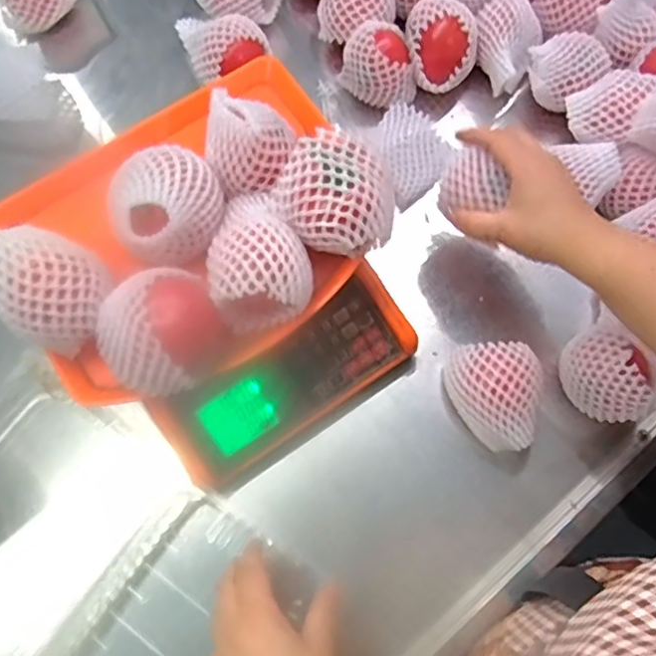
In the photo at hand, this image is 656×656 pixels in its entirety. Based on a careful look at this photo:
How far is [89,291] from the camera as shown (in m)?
0.42

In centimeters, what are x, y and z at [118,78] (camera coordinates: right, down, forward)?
(-23.0, -27.5, 67.3)

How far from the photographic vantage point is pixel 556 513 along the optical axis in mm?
534

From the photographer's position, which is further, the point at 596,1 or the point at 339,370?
the point at 596,1

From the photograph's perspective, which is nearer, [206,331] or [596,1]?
[206,331]

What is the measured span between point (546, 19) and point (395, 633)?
60.6 cm

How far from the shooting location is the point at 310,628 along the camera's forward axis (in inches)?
16.28

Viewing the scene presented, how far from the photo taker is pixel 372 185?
433mm

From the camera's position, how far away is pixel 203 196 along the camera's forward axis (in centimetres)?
44.4

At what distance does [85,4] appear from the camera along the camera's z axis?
698 mm

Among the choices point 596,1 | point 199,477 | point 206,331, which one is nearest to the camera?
point 206,331

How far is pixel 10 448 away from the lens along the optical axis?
55.7 cm

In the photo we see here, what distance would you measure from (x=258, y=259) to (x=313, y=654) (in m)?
0.27

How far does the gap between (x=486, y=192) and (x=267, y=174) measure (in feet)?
0.59

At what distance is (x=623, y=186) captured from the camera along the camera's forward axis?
0.57m

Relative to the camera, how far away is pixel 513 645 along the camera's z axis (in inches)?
16.03

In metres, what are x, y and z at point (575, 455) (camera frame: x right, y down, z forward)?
(0.231, 0.119, 0.555)

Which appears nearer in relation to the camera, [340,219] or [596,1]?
[340,219]

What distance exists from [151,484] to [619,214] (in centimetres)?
50.9

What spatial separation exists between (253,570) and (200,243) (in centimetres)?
24.1

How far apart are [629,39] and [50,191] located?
1.879 feet

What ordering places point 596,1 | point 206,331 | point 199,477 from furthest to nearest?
point 596,1, point 199,477, point 206,331

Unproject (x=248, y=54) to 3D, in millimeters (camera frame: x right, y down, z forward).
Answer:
(-81, -280, 624)
